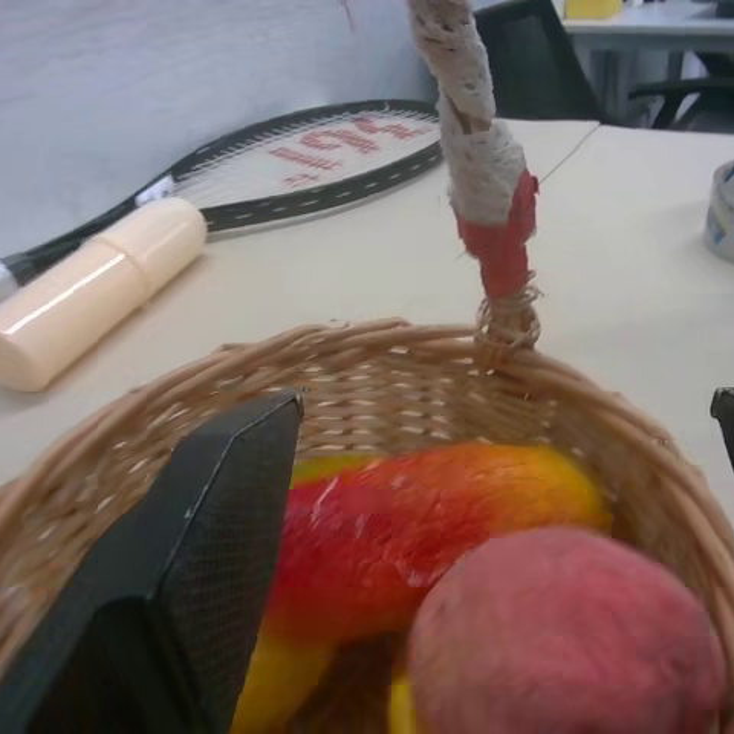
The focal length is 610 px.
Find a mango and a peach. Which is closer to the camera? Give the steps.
Mango: at (412, 528), depth ≈ 15.7 cm
Peach: at (563, 633), depth ≈ 10.8 cm
Compare the depths: 10.8 < 15.7
Closer to the camera: peach
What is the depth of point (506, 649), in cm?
10.9
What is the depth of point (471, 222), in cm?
15.0
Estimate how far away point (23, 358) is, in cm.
37.7
